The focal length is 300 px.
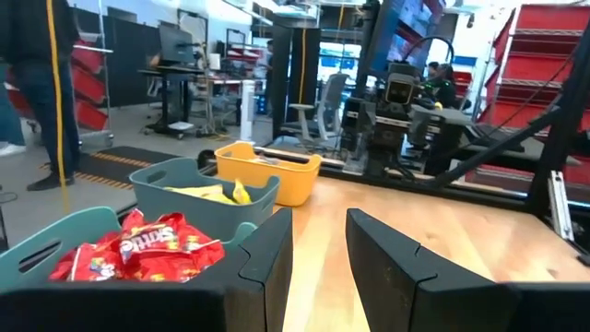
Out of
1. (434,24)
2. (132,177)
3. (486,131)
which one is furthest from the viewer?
(434,24)

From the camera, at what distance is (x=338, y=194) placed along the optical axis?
670 millimetres

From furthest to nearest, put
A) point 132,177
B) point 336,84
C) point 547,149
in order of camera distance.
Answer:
point 336,84 > point 547,149 > point 132,177

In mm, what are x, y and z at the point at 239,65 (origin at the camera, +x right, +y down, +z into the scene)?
(-945, -1679, 4851)

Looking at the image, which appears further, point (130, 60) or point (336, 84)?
point (130, 60)

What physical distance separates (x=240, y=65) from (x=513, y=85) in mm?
3829

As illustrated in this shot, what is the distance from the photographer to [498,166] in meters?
1.057

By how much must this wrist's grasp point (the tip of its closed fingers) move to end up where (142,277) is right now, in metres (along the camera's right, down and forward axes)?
(-0.140, 0.071, 0.139)

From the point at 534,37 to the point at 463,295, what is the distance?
2.803 meters

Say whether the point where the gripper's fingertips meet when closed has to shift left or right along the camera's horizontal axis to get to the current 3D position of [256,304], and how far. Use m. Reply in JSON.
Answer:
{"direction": "left", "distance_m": 0.017}

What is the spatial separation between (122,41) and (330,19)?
299.4 cm

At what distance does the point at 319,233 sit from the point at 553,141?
1.886 feet

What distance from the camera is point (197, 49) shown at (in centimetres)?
419.9

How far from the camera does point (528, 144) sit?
105.9cm

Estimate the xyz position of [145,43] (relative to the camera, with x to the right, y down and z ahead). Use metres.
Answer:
(-2.230, -1.838, 4.344)

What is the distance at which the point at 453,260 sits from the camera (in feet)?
1.500

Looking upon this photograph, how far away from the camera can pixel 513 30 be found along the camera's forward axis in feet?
6.941

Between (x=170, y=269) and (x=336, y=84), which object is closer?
(x=170, y=269)

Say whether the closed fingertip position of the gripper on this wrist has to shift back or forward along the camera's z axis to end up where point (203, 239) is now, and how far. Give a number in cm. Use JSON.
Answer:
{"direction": "forward", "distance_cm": 19.8}

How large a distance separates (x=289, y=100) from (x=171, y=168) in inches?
119.27

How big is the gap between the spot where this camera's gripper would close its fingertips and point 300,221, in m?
0.426

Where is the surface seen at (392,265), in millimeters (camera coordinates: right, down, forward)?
(22, 22, 68)

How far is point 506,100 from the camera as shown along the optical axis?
7.262 ft

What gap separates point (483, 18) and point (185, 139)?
4.239m

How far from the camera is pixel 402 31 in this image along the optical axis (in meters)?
1.194

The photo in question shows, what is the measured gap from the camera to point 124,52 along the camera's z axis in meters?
4.114

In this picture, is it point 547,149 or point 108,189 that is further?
point 108,189
